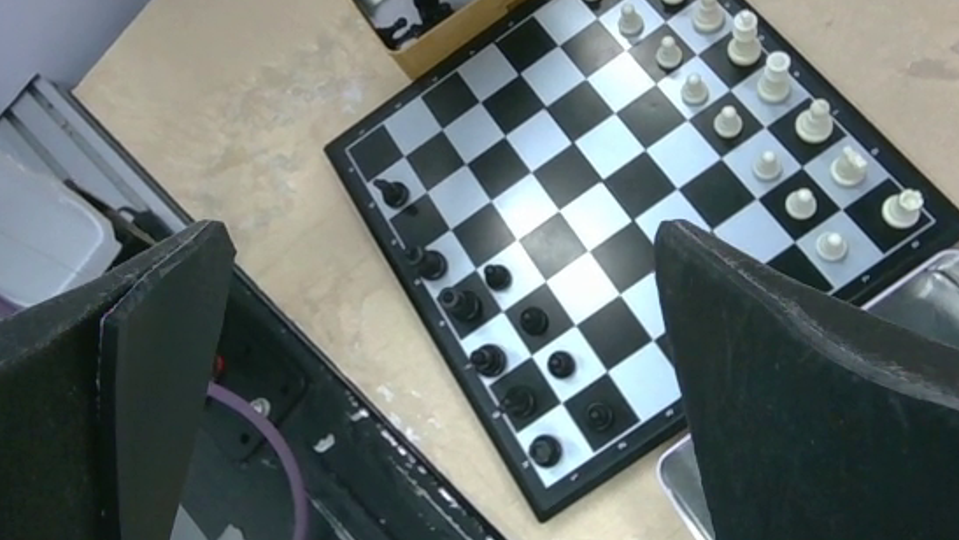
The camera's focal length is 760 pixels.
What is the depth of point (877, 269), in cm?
40.7
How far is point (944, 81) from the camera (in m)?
0.44
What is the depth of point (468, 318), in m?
0.46
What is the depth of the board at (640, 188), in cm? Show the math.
Actual size ≈ 28.2 cm
Endpoints: (430, 333), (815, 69)
Apparent size = √((815 − 430)² + (333 − 69)²) = 467 px
Distance = focal length × actual size ÷ apparent size = 760 × 28.2 ÷ 467 = 45.9 cm
